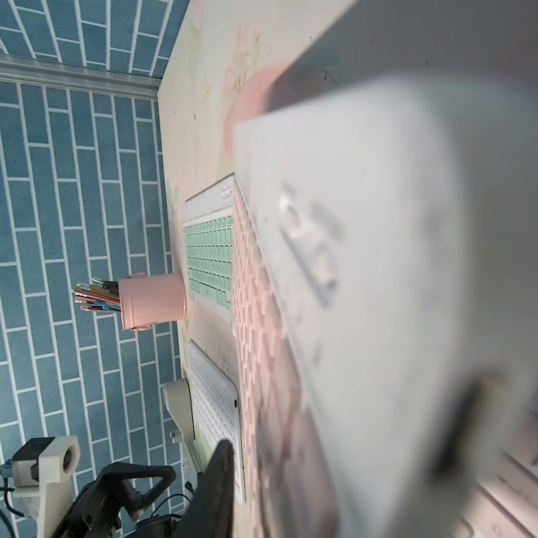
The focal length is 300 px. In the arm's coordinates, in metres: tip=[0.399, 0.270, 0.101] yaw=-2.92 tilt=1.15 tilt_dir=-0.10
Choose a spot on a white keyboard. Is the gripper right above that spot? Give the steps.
White keyboard: pixel (213, 391)
Going straight down, the gripper lands at: (430, 393)
Gap right in the image ≈ -0.331 m
Gap up in the image ≈ -0.164 m
Image right, in the arm's axes = (cos(yaw), sin(yaw)) = (cos(-2.92), sin(-2.92)) = (-0.976, -0.220)
Image up, in the arm's axes = (-sin(yaw), cos(yaw)) = (0.220, -0.976)
Move = gap right × image right + gap up × image up = -0.331 × (-0.976, -0.220) + (-0.164) × (0.220, -0.976) = (0.287, 0.233) m
Goal = tip + move = (0.399, 0.270) + (0.287, 0.233) = (0.686, 0.503) m
Length of the move = √(0.287² + 0.233²) = 0.370 m
Lined up (within 0.02 m)? 0.370 ≥ 0.02, so no
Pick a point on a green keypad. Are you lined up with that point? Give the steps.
Green keypad: pixel (207, 236)
Going straight down, the gripper lands at: (430, 393)
Gap right in the image ≈ -0.309 m
Gap up in the image ≈ 0.051 m
Image right, in the arm's axes = (cos(yaw), sin(yaw)) = (cos(-2.92), sin(-2.92)) = (-0.976, -0.220)
Image up, in the arm's axes = (-sin(yaw), cos(yaw)) = (0.220, -0.976)
Move = gap right × image right + gap up × image up = -0.309 × (-0.976, -0.220) + 0.051 × (0.220, -0.976) = (0.313, 0.018) m
Goal = tip + move = (0.399, 0.270) + (0.313, 0.018) = (0.712, 0.288) m
Length of the move = √(0.313² + 0.018²) = 0.314 m
Lined up (within 0.02 m)? 0.314 ≥ 0.02, so no
